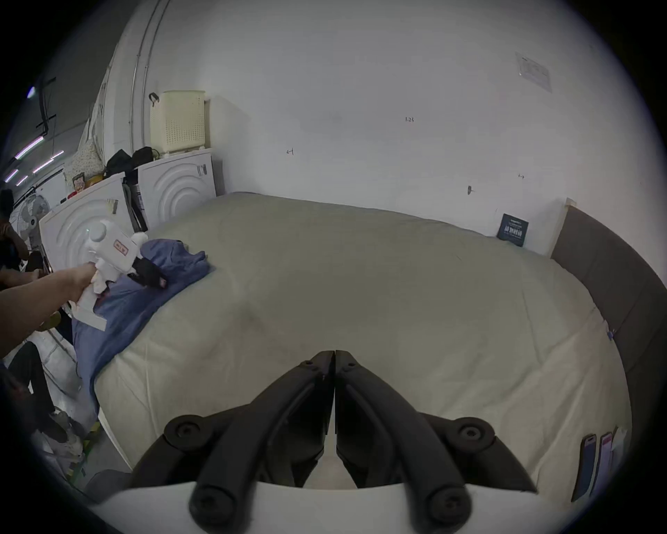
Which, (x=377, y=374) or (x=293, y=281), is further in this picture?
(x=293, y=281)

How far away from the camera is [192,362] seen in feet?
0.761

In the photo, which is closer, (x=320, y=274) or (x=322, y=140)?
(x=320, y=274)

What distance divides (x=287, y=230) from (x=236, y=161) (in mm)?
966

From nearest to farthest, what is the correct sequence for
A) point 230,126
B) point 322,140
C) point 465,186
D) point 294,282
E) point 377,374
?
point 377,374 → point 294,282 → point 465,186 → point 322,140 → point 230,126

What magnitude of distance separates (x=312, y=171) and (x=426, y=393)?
1095 millimetres

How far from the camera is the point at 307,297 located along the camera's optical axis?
14.57 inches

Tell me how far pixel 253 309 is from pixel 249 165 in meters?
1.179

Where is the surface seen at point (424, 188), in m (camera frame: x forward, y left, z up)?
(0.845, -0.443, 0.383)

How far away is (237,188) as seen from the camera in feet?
4.166

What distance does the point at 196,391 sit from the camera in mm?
196

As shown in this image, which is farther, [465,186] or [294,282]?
[465,186]

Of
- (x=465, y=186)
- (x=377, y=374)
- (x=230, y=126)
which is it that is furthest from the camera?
(x=230, y=126)

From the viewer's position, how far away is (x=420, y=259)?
0.511 meters

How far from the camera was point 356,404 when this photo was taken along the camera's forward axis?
0.065 metres

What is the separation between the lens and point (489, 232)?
802mm

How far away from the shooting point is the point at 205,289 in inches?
14.67

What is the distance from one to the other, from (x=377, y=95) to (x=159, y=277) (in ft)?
3.601

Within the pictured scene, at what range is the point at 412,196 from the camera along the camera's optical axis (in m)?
0.888

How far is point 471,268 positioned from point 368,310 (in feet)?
1.217

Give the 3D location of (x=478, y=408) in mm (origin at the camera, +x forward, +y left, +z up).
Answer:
(179, -203, -197)

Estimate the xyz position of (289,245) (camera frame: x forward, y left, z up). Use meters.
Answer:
(0.548, 0.123, 0.061)

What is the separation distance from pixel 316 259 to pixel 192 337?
1.074 ft
